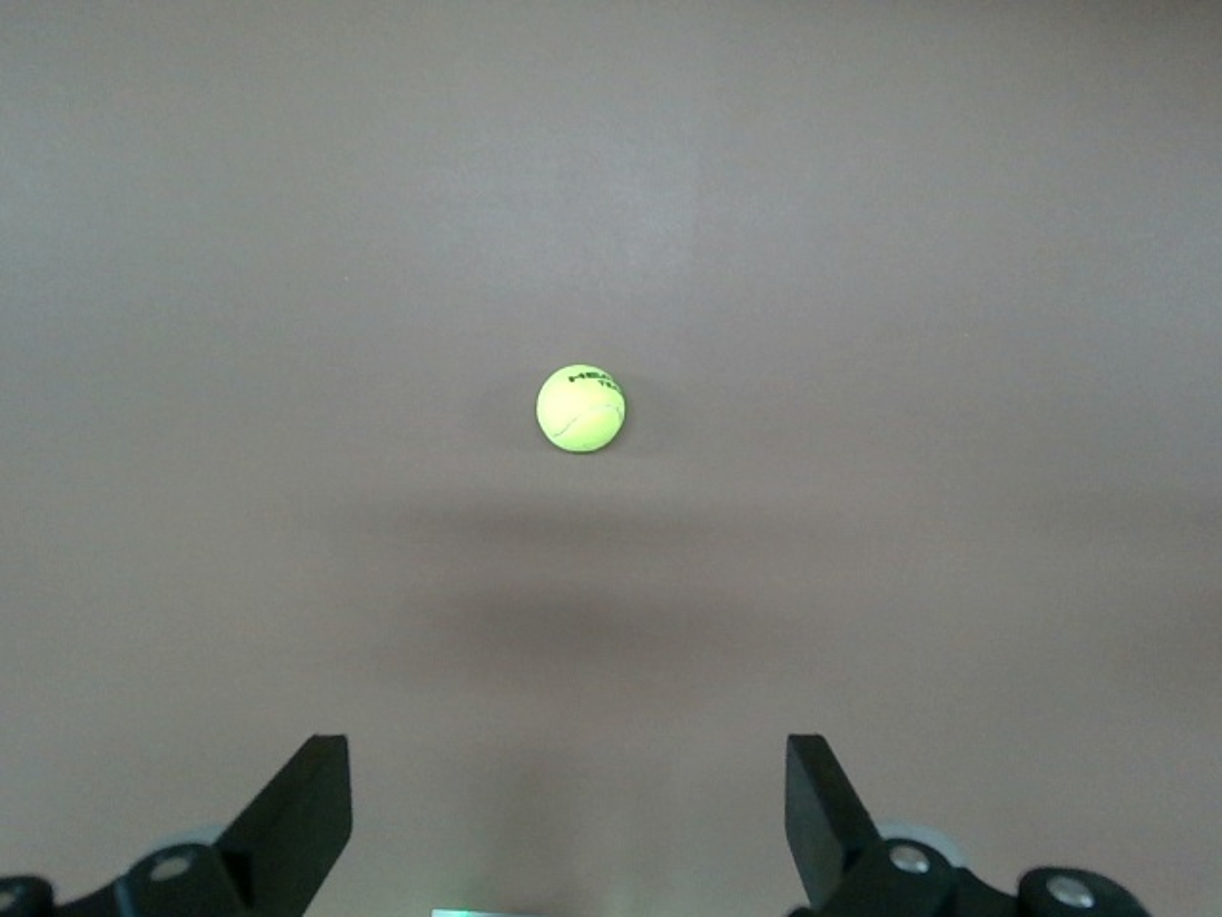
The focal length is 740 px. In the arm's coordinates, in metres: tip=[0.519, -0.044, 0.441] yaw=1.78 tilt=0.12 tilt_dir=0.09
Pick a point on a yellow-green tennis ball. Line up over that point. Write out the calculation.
Yellow-green tennis ball: at (579, 409)
Going straight down, the gripper lands at: (610, 440)
Error right in the image ~ -0.021 m
Error up in the image ~ 0.026 m
Image right, in the arm's axes = (cos(yaw), sin(yaw)) = (cos(1.78), sin(1.78)) = (-0.208, 0.978)
Image up, in the arm's axes = (-sin(yaw), cos(yaw)) = (-0.978, -0.208)
Move = error right * image right + error up * image up = -0.021 * (-0.208, 0.978) + 0.026 * (-0.978, -0.208) = (-0.021, -0.026) m
Goal = tip + move = (0.519, -0.044) + (-0.021, -0.026) = (0.498, -0.070) m
Length of the move = sqrt((-0.021)**2 + (-0.026)**2) = 0.033 m
Lined up to begin with (within 0.02 m)? 0.033 >= 0.02, so no
